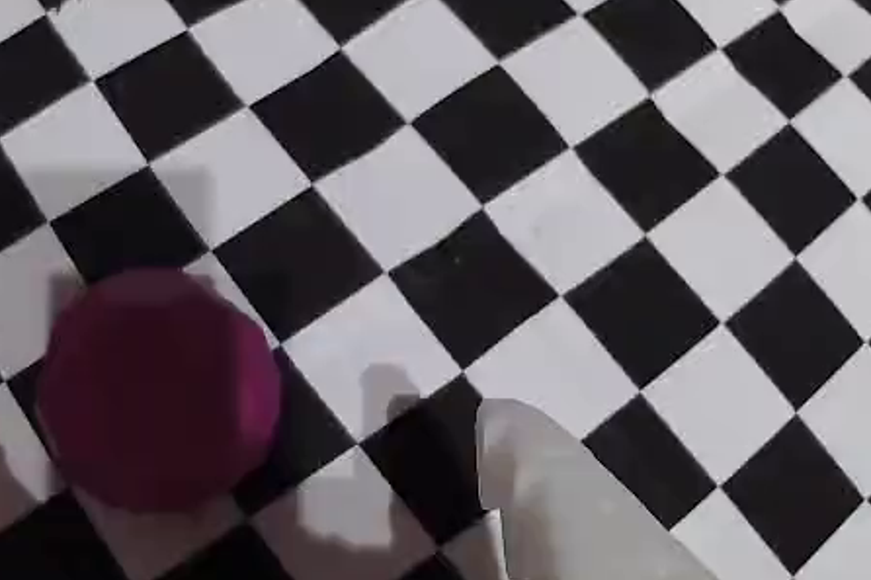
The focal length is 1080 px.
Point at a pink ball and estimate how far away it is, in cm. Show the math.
Location: (161, 375)
Edge pixels: (159, 270), (159, 510)
Size in the image = 510 - 270 = 240 px
True size: about 3.2 cm
Depth = focal length * true size / size in the image = 1080 * 3.2 / 240 = 14.4 cm
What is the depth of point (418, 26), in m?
0.19
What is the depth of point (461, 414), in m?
0.16
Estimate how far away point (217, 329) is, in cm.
13.8
